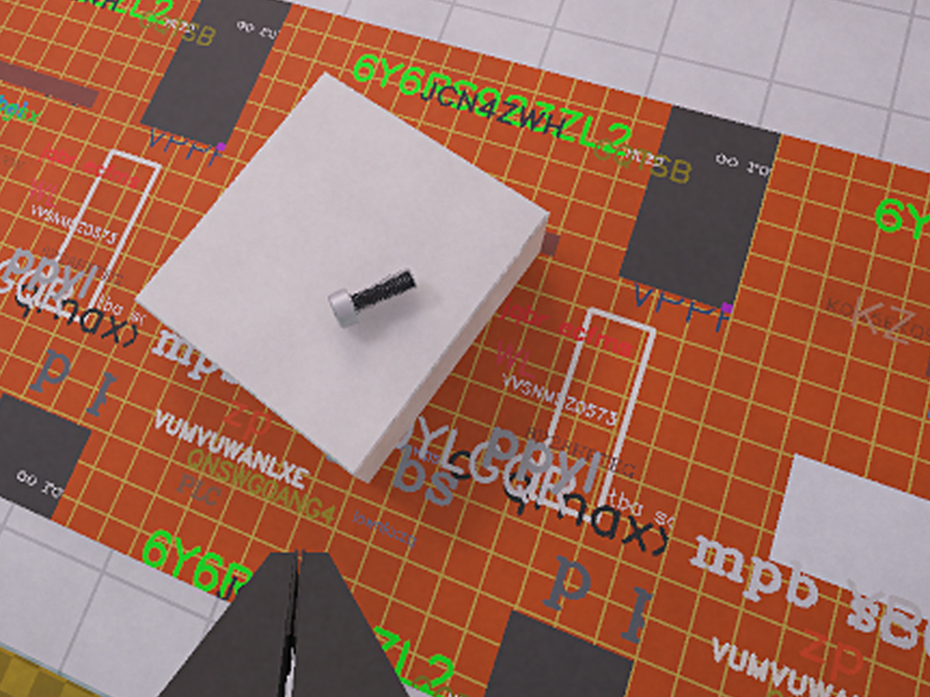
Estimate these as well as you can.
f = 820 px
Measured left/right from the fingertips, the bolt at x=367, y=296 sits 0.6in right.
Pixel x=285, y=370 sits 4.2in from the gripper's fingertips.
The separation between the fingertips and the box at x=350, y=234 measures 5.4in.
